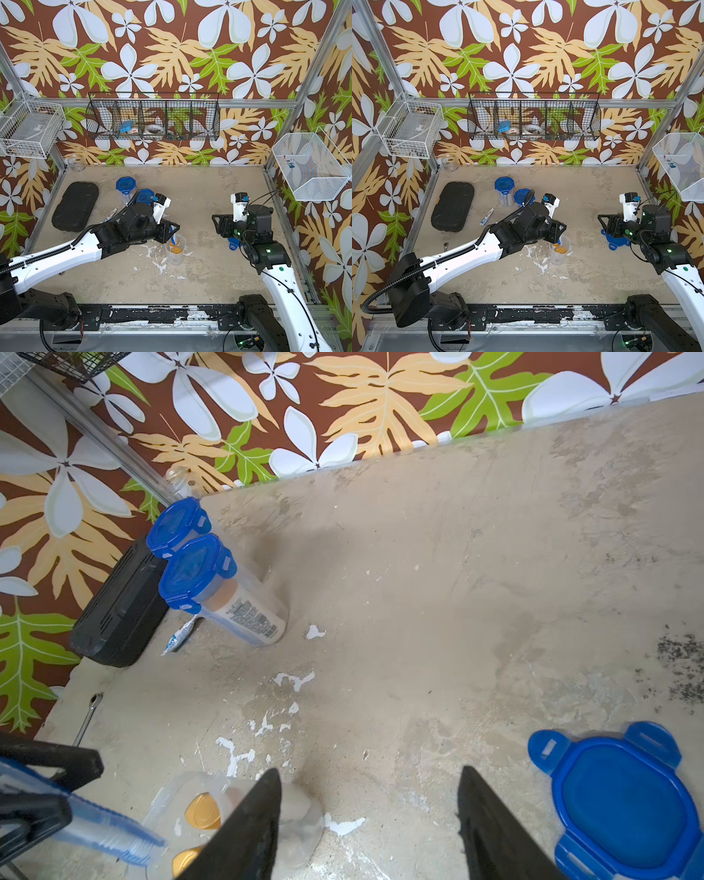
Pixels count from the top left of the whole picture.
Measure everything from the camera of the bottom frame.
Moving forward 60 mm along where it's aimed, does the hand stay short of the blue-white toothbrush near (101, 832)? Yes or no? No
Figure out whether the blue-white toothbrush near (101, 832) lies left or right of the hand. Left
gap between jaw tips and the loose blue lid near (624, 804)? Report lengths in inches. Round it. 10 in
